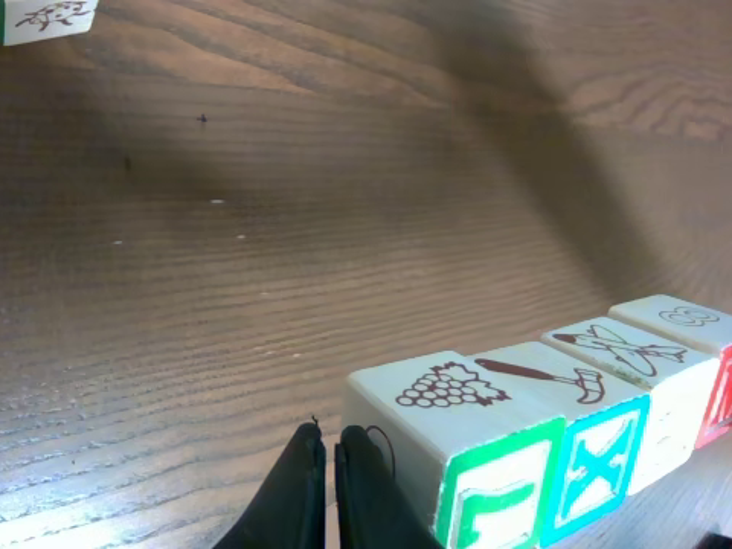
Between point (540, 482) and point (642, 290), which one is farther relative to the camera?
point (642, 290)

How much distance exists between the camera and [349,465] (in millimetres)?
75

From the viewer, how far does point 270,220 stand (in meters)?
0.221

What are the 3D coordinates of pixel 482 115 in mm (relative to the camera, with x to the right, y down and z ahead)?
(76, -104, 329)

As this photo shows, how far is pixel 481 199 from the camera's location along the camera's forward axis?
320mm

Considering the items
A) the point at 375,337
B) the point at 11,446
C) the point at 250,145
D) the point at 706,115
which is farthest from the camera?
the point at 706,115

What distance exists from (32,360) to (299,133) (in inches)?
5.76

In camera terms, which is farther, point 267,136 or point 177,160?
point 267,136

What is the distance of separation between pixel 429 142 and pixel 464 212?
4.8 centimetres

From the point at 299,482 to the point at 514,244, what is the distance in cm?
29.6

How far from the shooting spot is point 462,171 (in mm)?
311

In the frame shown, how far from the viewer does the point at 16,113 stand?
16.0 cm

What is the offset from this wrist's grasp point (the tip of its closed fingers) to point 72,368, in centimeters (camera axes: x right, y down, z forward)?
(-9.5, -0.1, 7.1)

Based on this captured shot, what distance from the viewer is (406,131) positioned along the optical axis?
0.923 feet

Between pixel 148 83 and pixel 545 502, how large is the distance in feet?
0.634

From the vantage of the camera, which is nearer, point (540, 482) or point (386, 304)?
point (540, 482)

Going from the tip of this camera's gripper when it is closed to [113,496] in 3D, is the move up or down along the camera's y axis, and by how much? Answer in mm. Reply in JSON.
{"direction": "down", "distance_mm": 46}

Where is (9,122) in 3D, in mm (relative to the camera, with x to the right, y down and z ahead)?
(-120, -51, 158)

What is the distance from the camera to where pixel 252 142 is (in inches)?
8.55

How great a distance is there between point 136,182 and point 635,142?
1.506 ft

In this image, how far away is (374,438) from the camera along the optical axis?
91 millimetres

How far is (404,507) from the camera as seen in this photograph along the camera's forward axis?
0.208 ft

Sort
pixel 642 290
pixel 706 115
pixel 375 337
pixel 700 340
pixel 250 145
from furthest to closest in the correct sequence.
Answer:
pixel 706 115, pixel 642 290, pixel 375 337, pixel 250 145, pixel 700 340

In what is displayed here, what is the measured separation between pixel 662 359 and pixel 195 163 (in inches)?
6.83

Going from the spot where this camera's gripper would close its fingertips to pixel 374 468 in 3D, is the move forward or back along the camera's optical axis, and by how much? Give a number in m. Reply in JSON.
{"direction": "back", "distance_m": 0.021}

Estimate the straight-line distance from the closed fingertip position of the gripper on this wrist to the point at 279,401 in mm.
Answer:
127

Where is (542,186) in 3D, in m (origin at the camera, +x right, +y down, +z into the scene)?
(0.127, -0.064, 0.368)
